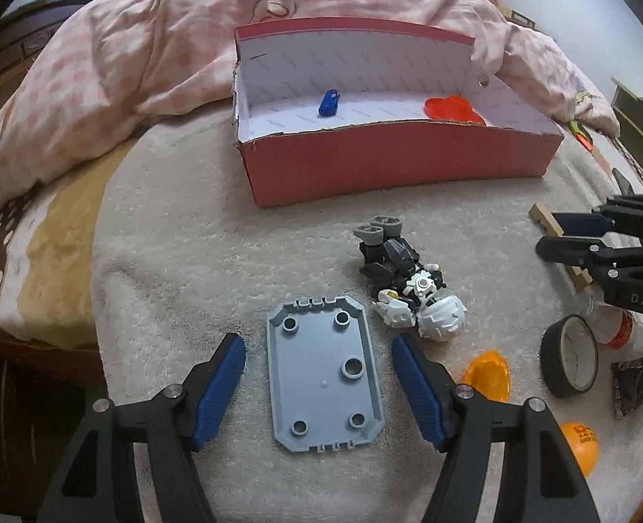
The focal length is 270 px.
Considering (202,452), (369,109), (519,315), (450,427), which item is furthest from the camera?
(369,109)

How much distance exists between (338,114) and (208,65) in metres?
0.16

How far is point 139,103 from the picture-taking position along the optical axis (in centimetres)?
23.8

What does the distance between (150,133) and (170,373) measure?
25.9 centimetres

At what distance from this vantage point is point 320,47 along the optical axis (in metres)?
0.21

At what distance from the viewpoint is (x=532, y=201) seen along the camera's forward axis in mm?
174

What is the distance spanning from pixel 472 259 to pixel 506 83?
366 millimetres

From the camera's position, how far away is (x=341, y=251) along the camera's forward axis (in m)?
0.15

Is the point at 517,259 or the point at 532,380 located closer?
the point at 532,380

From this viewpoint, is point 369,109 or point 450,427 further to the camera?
point 369,109

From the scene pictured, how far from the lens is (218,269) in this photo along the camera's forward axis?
139 mm

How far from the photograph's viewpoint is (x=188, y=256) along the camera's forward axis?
0.14 m

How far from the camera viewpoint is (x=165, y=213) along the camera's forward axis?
160 mm

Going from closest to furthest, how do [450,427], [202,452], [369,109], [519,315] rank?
[450,427], [202,452], [519,315], [369,109]

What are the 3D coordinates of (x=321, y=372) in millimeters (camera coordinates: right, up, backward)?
(0, -49, -112)

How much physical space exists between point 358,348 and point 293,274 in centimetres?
5.0

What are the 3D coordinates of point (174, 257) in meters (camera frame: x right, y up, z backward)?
(-0.085, 0.003, -0.140)

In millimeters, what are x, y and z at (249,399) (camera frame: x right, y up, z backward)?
(-31, -61, -104)

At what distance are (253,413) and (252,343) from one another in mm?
33

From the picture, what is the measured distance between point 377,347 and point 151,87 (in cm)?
36.3

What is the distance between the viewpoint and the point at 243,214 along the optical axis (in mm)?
160

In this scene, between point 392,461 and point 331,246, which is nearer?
point 392,461

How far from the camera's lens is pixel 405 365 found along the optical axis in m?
0.10
